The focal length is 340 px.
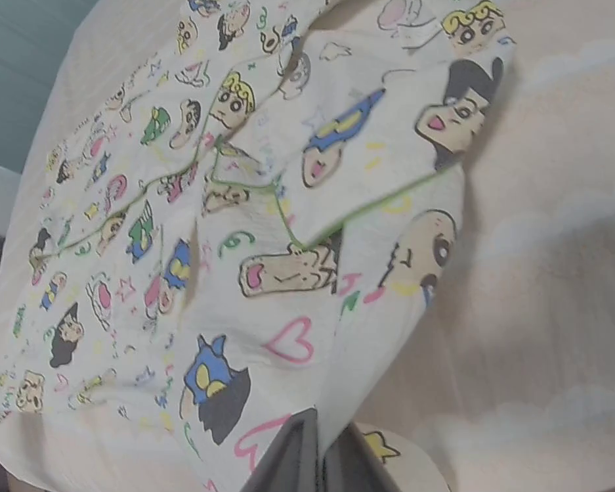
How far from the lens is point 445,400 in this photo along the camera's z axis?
13.2 cm

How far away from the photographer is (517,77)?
151mm

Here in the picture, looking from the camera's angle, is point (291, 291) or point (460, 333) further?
point (291, 291)

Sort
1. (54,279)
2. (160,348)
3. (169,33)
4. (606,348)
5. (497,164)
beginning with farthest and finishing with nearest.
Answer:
1. (169,33)
2. (54,279)
3. (160,348)
4. (497,164)
5. (606,348)

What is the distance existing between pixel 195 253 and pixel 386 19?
7.98 inches

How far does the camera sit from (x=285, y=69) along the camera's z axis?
0.233 meters

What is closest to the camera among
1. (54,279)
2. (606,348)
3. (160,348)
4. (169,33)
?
(606,348)

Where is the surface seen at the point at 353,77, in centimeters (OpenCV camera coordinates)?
(2.7, -9.9, 18.6)

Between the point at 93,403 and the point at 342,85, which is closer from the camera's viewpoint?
the point at 342,85

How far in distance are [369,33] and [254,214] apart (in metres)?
0.141

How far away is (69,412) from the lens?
278mm

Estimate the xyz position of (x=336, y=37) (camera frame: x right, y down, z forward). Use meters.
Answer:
(0.020, -0.142, 0.208)

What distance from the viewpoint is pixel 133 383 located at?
0.231 metres

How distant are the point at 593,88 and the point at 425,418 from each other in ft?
0.583

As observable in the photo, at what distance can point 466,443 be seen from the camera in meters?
0.124

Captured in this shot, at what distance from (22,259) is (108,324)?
1.367 feet

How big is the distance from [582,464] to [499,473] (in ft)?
0.119

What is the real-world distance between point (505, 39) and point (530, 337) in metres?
0.143

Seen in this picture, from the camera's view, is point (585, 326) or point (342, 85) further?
point (342, 85)

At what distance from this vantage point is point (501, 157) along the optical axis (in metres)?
0.146

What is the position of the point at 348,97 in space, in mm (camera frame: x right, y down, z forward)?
(23, -83, 181)

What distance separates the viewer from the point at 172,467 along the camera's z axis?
200 mm

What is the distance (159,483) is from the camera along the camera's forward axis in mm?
206
